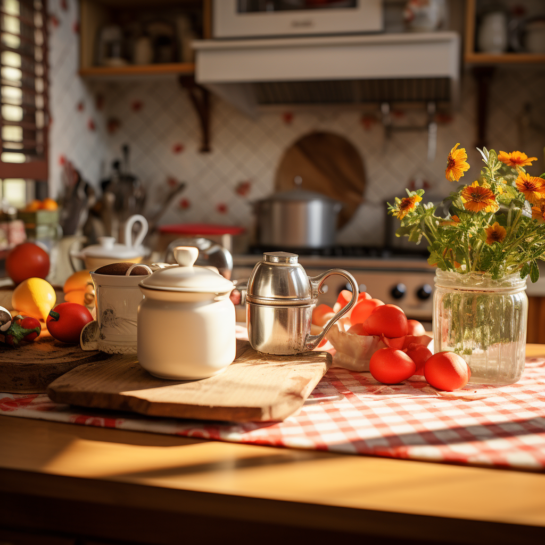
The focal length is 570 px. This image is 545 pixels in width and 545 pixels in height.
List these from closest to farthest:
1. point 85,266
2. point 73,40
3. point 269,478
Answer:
point 269,478, point 85,266, point 73,40

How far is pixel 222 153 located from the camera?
9.72 feet

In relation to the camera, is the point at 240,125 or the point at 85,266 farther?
the point at 240,125

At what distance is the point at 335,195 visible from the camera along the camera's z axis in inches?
112

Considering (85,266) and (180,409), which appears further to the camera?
(85,266)

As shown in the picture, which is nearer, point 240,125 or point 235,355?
point 235,355

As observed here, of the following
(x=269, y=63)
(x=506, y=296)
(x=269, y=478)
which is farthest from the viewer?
(x=269, y=63)

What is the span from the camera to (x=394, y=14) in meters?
2.62

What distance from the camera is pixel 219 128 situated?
9.71 feet

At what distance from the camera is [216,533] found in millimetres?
568

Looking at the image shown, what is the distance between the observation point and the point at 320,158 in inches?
113

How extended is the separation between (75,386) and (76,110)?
241 cm

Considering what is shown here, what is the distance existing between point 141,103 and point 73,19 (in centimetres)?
51

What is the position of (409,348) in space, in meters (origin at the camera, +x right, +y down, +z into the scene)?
(0.22, 0.12, 0.92)

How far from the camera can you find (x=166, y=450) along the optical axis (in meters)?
0.63

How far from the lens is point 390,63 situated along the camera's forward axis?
2221mm

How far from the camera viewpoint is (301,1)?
2.32 metres

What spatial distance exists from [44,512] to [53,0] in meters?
2.58

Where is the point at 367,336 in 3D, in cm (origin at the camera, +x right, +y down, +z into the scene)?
(15, 10, 91)

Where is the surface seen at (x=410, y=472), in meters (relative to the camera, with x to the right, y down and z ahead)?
(0.14, 0.21, 0.58)

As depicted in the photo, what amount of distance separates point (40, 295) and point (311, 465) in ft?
2.30

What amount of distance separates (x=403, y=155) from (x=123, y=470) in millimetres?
2475

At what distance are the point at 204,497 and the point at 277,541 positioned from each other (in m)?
0.08
